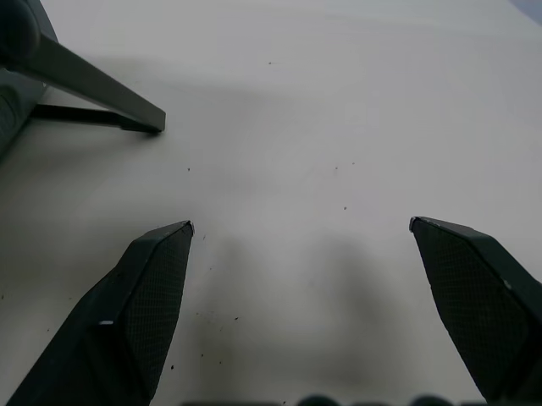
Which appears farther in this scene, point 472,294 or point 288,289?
point 288,289

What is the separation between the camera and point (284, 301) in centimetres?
12.2

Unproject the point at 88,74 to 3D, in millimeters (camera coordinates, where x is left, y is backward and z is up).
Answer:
(57, -106, 41)

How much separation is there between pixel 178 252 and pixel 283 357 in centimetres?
5.2

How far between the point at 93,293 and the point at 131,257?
1.1cm

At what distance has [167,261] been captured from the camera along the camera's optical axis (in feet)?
0.263

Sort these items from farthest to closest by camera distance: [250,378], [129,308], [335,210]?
[335,210] > [250,378] > [129,308]

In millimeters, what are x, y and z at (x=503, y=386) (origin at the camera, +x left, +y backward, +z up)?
(-46, -65, -36)

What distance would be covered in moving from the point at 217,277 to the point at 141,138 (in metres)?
0.086

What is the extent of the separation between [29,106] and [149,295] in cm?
13.6

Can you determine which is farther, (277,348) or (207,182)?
(207,182)

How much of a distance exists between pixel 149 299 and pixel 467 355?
7.1 centimetres

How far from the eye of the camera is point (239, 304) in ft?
0.392

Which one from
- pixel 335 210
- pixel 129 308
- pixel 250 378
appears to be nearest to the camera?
pixel 129 308

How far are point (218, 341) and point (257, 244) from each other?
40 mm

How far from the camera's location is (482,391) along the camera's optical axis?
0.245 feet

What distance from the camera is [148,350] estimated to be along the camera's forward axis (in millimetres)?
68

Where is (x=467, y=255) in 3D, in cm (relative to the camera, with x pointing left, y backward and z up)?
(-4.5, -7.5, -1.2)

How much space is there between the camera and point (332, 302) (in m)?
0.123

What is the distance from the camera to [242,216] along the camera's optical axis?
142 mm

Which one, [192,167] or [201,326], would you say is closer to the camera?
[201,326]

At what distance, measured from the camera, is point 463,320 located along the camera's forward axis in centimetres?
7.6

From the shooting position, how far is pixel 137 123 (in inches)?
6.77
